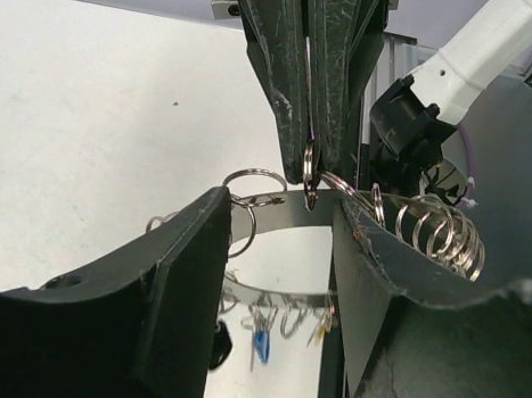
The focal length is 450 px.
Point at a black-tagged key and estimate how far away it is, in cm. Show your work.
Location: (220, 359)
Opposite edges: (219, 366), (225, 324)
Apparent size = sqrt((225 - 219)**2 + (366 - 324)**2) = 42 px
Real size ~ 4.1 cm
Depth = focal length * real size / apparent size = 450 * 4.1 / 42 = 43.9 cm
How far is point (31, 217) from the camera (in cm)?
50.2
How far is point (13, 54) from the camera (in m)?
0.655
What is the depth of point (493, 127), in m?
0.688
